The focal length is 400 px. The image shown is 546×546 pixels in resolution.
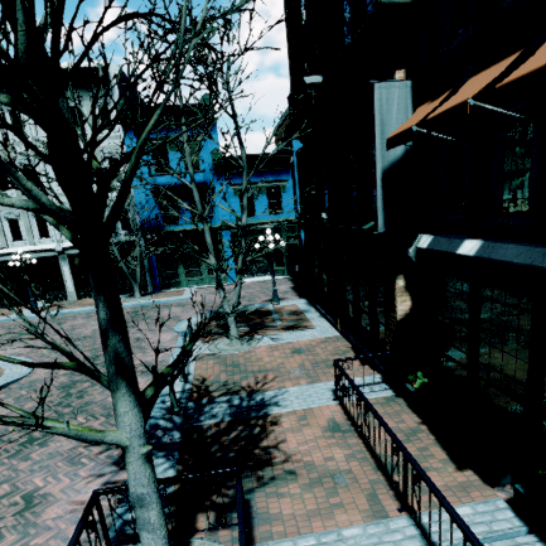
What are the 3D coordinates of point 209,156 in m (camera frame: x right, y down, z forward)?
(-3.87, -7.05, 26.34)

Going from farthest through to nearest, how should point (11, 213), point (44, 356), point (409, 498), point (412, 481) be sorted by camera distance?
point (11, 213), point (44, 356), point (409, 498), point (412, 481)

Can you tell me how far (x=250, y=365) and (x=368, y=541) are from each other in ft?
24.6

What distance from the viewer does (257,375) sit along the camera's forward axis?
11460mm

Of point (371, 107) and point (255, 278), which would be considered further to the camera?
point (255, 278)

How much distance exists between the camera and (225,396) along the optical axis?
1026cm

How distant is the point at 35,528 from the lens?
20.6ft

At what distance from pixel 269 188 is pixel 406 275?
63.3 ft

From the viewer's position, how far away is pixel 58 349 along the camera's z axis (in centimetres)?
469

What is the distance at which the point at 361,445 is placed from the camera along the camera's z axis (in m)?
7.46

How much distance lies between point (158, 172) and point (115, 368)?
2399 centimetres

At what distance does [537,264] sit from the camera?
528 cm

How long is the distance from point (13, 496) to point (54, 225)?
6044mm

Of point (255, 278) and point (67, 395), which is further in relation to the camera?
point (255, 278)

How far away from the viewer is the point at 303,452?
745 centimetres

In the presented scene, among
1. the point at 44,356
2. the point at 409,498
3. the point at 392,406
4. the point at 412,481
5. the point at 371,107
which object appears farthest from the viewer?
the point at 44,356

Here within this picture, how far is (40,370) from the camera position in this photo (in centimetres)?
1418

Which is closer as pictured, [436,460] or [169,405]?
[436,460]

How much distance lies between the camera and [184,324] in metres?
18.3

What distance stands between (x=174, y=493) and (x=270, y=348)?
24.0ft

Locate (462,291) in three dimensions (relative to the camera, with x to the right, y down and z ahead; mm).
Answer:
(3692, 395, 7762)

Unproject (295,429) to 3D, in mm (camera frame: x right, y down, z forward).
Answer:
(497, 3374, 8307)

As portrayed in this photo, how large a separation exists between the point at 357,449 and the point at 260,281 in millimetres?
21011
